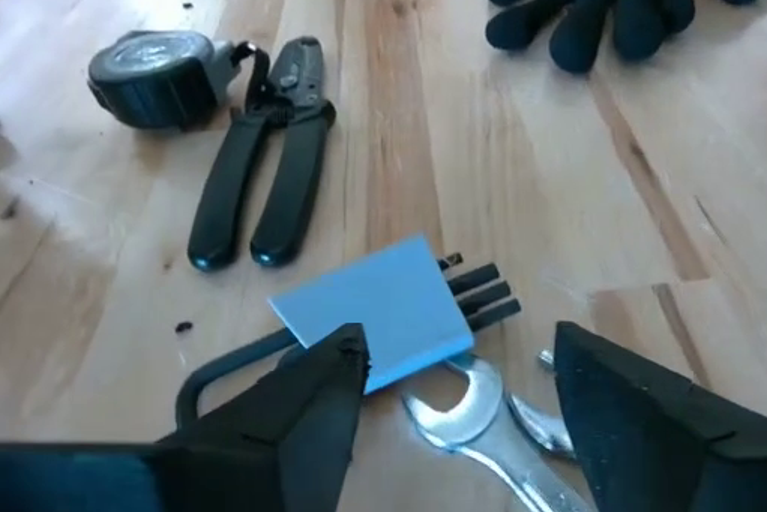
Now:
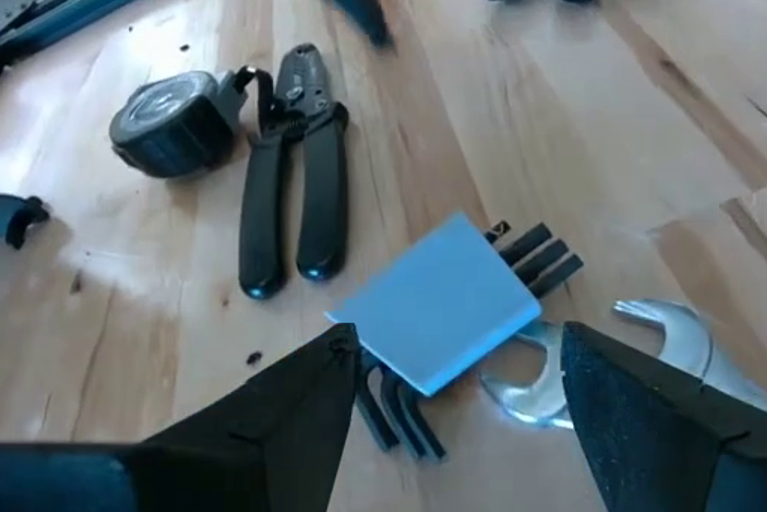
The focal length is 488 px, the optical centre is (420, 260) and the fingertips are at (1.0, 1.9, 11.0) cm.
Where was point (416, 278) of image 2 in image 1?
[364, 286]
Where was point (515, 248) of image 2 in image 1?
[463, 280]
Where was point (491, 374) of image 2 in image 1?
[413, 393]
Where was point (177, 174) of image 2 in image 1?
[149, 127]
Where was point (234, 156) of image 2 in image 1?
[212, 125]
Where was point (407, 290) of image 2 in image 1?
[353, 295]
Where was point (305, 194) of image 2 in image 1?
[275, 180]
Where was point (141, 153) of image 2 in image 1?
[118, 98]
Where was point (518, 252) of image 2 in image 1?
[465, 285]
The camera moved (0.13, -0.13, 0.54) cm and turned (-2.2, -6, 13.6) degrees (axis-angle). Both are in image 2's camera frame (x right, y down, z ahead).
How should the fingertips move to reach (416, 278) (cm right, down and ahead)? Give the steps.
In image 1: (364, 286)
Lens distortion: small
Without the rotation = (364, 286) rotated by (2.2, 6, -13.6) degrees = (420, 274)
Shift in x = 420 − 416 = 4 px, too small to triangulate
Depth by eye ≈ 15.0 cm
Right of the camera = (x − centre x) × depth ÷ focal length = (416 − 420) × 15.0 ÷ 488 = -0.1 cm
Down from the camera = (y − centre y) × depth ÷ focal length = (278 − 260) × 15.0 ÷ 488 = 0.6 cm
Offset = (right, down, depth) − fingertips = (-0.1, 0.6, 15.0) − (1.0, 1.9, 11.0) = (-1.1, -1.3, 4.0) cm
Between the fingers? no
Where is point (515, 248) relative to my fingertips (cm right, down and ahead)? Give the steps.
In image 1: (463, 280)
Lens distortion: small
Without the rotation = (463, 280) rotated by (2.2, 6, -13.6) degrees = (516, 245)
Shift in y = 245 − 248 = -3 px, too small to triangulate
Depth by eye ≈ 14.8 cm
Right of the camera = (x − centre x) × depth ÷ focal length = (515 − 420) × 14.8 ÷ 488 = 2.9 cm
Down from the camera = (y − centre y) × depth ÷ focal length = (248 − 260) × 14.8 ÷ 488 = -0.4 cm
Offset = (right, down, depth) − fingertips = (2.9, -0.4, 14.8) − (1.0, 1.9, 11.0) = (1.9, -2.3, 3.8) cm
Between the fingers? no
